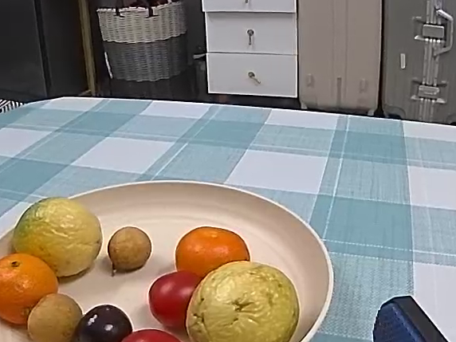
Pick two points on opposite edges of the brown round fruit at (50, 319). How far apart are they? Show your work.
True span ≈ 2.6 cm
Endpoints: (29, 312), (76, 329)
Span in the image = √((76 − 29)² + (329 − 312)²) = 50 px
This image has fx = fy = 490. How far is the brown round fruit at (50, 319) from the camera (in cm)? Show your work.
Depth = focal length × true span ÷ span in the image = 490 × 2.6 ÷ 50 = 25.5 cm
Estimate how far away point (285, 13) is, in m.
1.703
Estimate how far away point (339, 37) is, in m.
1.669
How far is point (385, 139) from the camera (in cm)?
47.6
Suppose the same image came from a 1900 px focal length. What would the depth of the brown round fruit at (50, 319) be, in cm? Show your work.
Depth = focal length × true span ÷ span in the image = 1900 × 2.6 ÷ 50 = 98.8 cm
